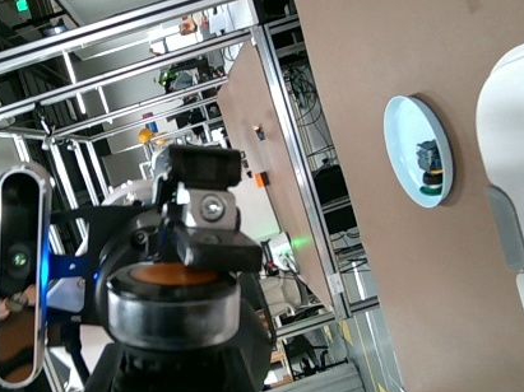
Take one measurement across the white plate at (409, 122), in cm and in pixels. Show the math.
Physical span: about 17.5 cm
Edges: (401, 97), (436, 204)
Apparent span = sqrt((436 - 401)^2 + (204 - 97)^2) = 113 px
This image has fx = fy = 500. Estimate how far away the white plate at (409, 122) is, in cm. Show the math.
Distance = focal length * physical span / apparent span = 500 * 17.5 / 113 = 77.4 cm
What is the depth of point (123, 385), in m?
0.127
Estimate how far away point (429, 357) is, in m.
1.048
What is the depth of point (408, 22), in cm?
70.6
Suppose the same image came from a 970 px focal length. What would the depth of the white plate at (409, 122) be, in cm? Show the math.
Distance = focal length * physical span / apparent span = 970 * 17.5 / 113 = 150.2 cm
